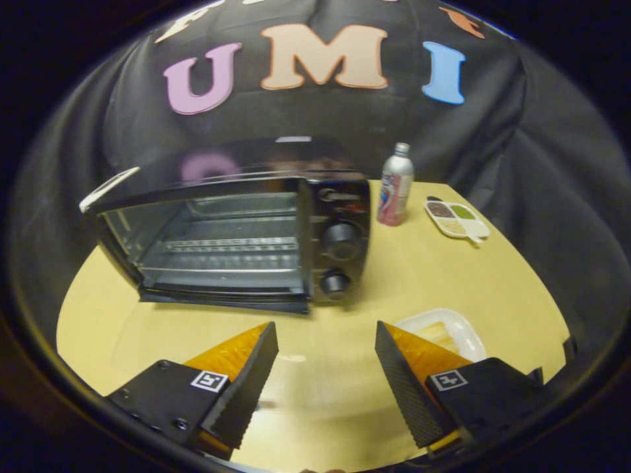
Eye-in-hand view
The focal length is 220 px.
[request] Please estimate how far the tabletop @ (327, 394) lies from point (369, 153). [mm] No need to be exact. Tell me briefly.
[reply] Best guess: 699 mm.
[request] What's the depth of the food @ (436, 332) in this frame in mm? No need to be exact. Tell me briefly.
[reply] The camera is 224 mm from the food @ (436, 332).
